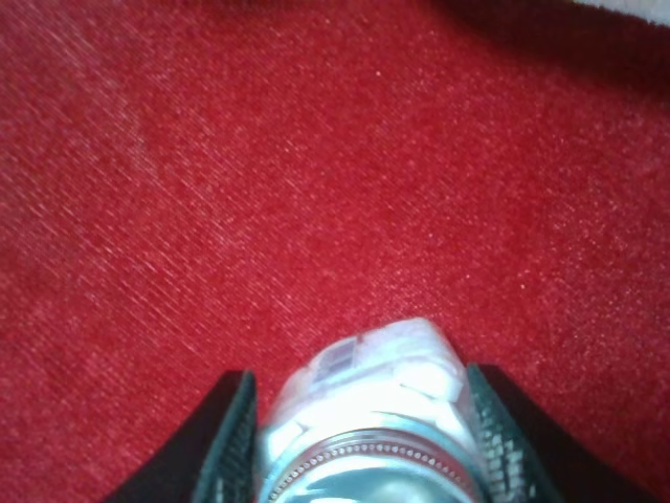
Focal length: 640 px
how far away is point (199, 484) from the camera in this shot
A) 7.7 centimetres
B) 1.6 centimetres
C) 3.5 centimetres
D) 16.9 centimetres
A
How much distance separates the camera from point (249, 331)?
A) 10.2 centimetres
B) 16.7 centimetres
B
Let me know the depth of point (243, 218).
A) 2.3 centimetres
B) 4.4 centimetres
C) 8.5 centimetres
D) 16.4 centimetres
D
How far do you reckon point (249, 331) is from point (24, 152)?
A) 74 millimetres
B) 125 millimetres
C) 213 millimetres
A
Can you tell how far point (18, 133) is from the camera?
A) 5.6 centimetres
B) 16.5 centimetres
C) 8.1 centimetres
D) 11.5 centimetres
B
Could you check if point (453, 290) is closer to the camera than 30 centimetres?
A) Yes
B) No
A
